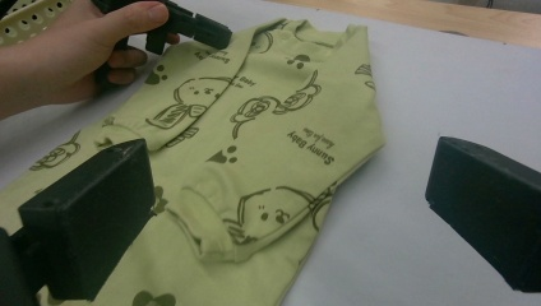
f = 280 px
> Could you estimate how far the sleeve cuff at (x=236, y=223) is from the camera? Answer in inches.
6.8 in
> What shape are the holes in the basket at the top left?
Small and rounded
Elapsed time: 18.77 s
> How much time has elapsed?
18.77 s
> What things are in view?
A green printed baby garment on a white surface, a hand holding a black device, black gripper jaws and part of a basket with holes.
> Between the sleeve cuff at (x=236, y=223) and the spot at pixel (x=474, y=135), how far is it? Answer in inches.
7.1 in
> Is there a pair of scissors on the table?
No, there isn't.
